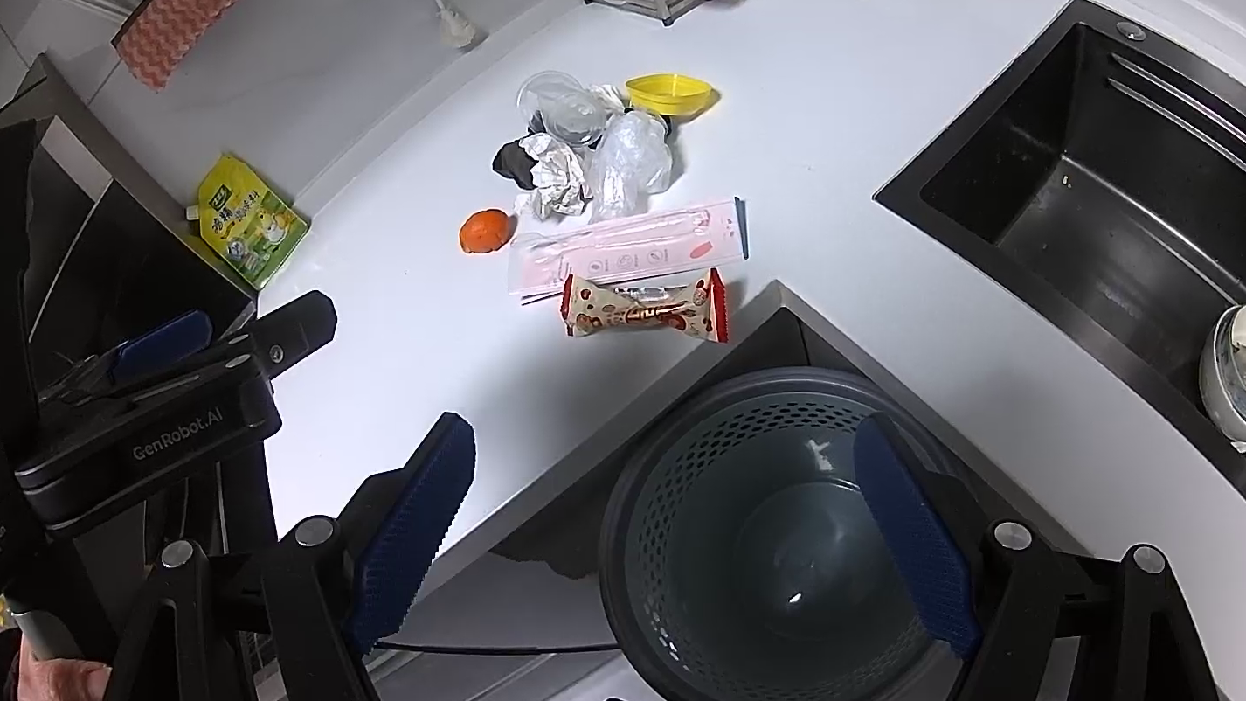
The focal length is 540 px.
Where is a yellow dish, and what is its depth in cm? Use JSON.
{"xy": [669, 95], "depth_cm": 49.1}
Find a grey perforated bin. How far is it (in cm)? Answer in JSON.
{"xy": [774, 550], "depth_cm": 51.3}
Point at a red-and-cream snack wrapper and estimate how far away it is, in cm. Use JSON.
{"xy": [645, 309], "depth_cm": 34.2}
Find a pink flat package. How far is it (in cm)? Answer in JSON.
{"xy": [631, 244], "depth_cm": 41.6}
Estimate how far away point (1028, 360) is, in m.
0.264
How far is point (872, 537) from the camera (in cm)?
48.5
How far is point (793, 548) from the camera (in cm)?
50.7
